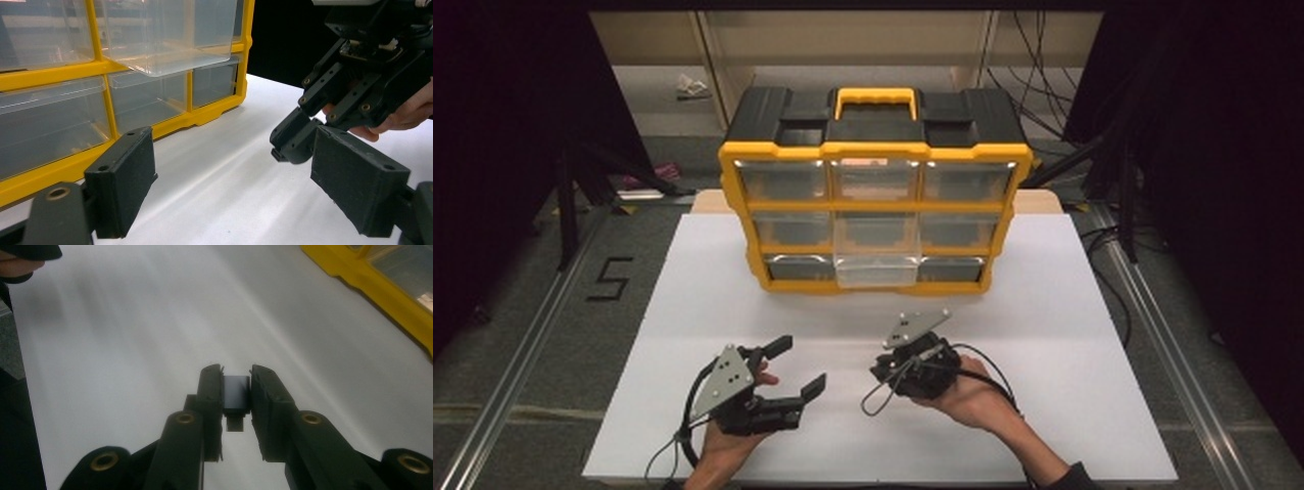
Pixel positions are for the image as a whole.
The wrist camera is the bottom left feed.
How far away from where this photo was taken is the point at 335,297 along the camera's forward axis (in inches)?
8.57

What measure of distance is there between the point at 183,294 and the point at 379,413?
20.0cm

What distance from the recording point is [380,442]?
6.35 inches

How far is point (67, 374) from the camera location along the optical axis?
188mm

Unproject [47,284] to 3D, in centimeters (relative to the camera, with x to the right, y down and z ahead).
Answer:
(-17.7, -8.7, 23.1)

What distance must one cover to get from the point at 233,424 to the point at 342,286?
0.208 m

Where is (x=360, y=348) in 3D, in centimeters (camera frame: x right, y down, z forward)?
(12.7, -1.6, 19.4)

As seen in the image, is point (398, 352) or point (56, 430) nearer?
point (56, 430)

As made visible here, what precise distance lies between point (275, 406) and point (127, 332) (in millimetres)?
174

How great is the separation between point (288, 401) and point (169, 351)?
144 mm

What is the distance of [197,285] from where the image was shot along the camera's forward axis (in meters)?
0.228

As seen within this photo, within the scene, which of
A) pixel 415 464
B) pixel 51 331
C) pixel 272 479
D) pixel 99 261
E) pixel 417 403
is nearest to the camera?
pixel 415 464

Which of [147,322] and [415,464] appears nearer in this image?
[415,464]

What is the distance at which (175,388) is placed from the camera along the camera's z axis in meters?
0.181

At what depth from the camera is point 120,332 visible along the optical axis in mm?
205

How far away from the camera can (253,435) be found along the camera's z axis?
16.5 cm

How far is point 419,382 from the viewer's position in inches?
7.08
